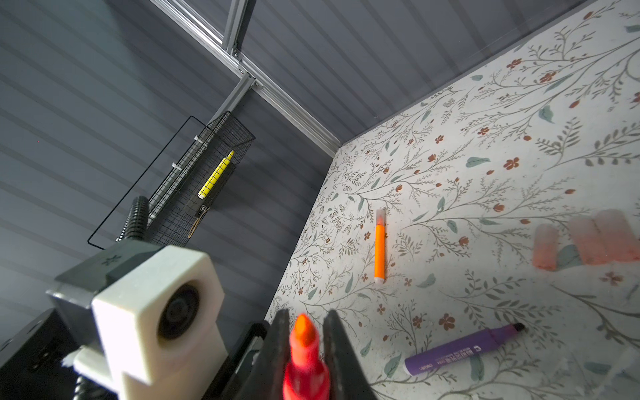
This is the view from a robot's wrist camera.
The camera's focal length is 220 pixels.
Moving the purple pen located at <485, 340> toward the orange pen located at <378, 270>: is that a move to the left or to the right in this view?
Answer:
Left
Estimate from the photo: is the pink pen located at <545, 242> more than 100 millimeters from the gripper's fingertips in a straight line?
Answer:
Yep
Is the translucent pen cap located at <381, 211> within a 200 millimeters straight-line reach from the fingertips of the gripper?
Answer:
Nope
To get to the orange pen located at <378, 270>, what vertical direction in the photo does the purple pen located at <485, 340> need to move in?
Answer:
Up
So to get the translucent pen cap located at <381, 211> to the purple pen located at <485, 340>, are we moving it closer to the camera or farther from the camera?
Answer:
Closer
